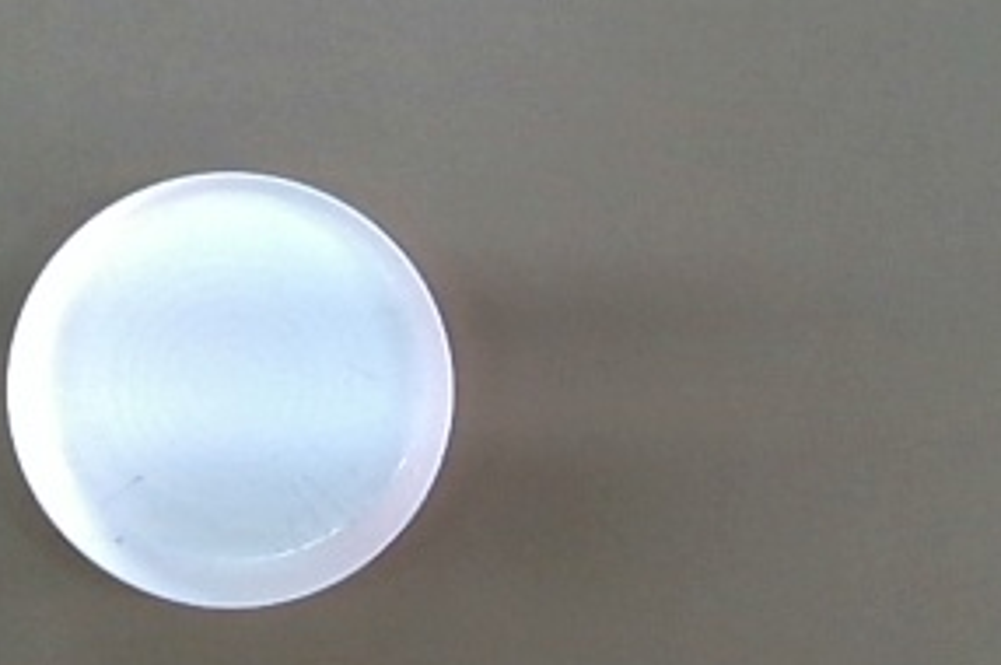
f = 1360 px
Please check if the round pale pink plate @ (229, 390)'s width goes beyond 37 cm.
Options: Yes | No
No
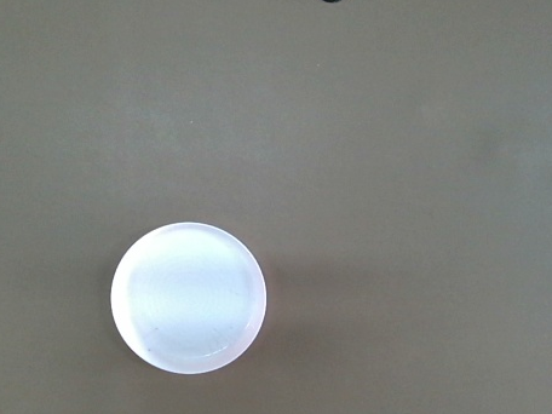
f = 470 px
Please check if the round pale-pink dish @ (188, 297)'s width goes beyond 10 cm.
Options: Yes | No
Yes
